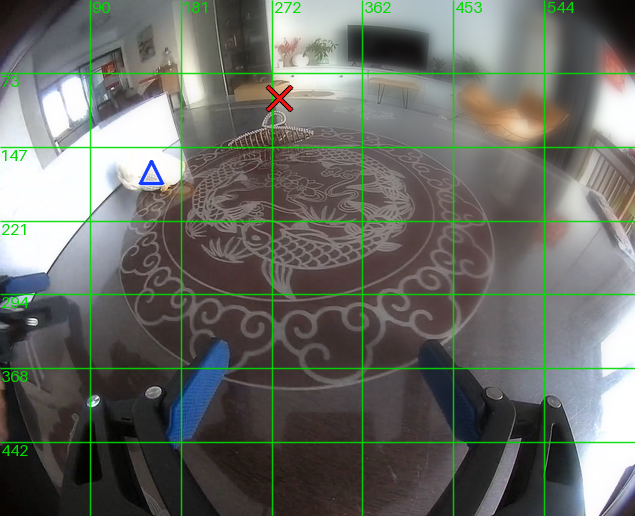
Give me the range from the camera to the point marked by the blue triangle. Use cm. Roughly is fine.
21 centimetres.
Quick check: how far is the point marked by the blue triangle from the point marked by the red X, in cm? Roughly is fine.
275 centimetres.
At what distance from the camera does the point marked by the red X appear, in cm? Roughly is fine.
222 centimetres.
